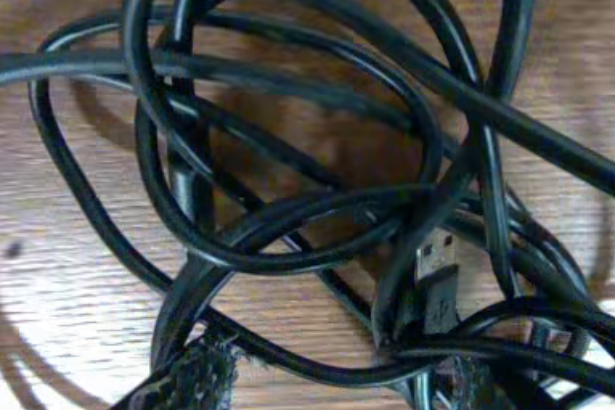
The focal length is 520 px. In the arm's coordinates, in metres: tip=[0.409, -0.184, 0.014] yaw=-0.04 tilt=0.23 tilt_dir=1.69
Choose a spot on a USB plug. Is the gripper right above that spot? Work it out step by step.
USB plug: pixel (435, 261)
Going straight down, the gripper lands at: (354, 307)
Error right in the image ≈ 0.017 m
Error up in the image ≈ 0.014 m
Image right, in the arm's axes = (cos(yaw), sin(yaw)) = (cos(-0.04), sin(-0.04)) = (0.999, -0.040)
Image up, in the arm's axes = (-sin(yaw), cos(yaw)) = (0.040, 0.999)
Move = error right * image right + error up * image up = 0.017 * (0.999, -0.040) + 0.014 * (0.040, 0.999) = (0.018, 0.013) m
Goal = tip + move = (0.409, -0.184) + (0.018, 0.013) = (0.427, -0.171) m
Length of the move = sqrt(0.018^2 + 0.013^2) = 0.022 m
Lined up (within 0.02 m)? 0.022 >= 0.02, so no
